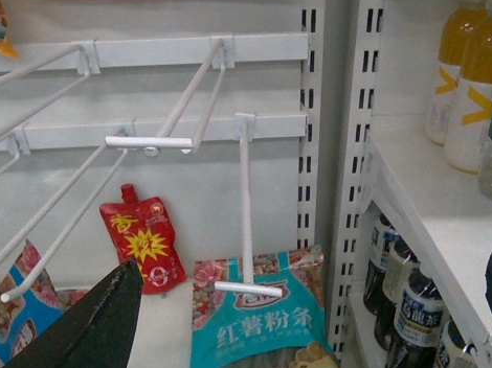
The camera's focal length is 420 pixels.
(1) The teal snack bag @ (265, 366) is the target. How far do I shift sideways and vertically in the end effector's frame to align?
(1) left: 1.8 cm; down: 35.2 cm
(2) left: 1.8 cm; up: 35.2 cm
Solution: 1
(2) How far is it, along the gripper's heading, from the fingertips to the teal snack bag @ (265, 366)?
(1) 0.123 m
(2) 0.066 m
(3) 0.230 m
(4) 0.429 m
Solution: 3
